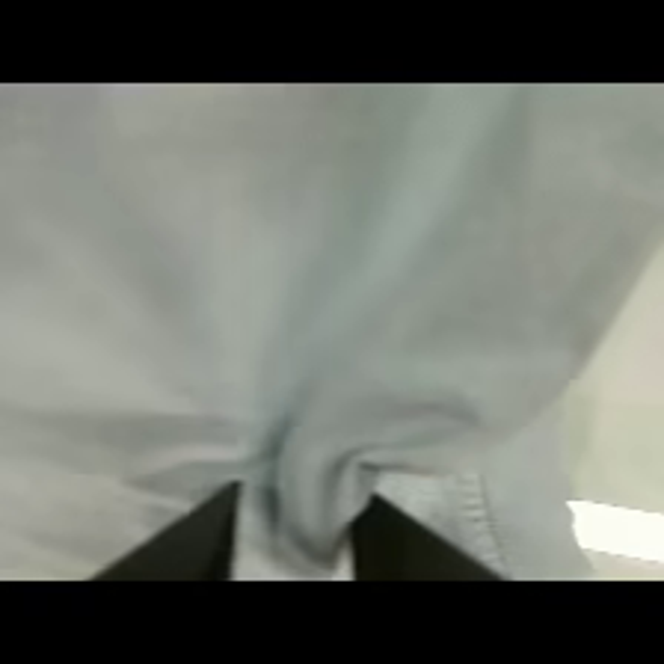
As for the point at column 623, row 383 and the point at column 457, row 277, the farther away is the point at column 623, row 383.
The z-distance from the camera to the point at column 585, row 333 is 172 mm.
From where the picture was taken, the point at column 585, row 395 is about 203 mm away.
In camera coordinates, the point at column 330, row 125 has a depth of 151 mm.
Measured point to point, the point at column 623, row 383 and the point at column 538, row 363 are 43 mm apart.
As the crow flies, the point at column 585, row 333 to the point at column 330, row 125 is 82 mm.
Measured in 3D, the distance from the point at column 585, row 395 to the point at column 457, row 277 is 69 mm.
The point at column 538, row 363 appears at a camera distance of 175 mm.
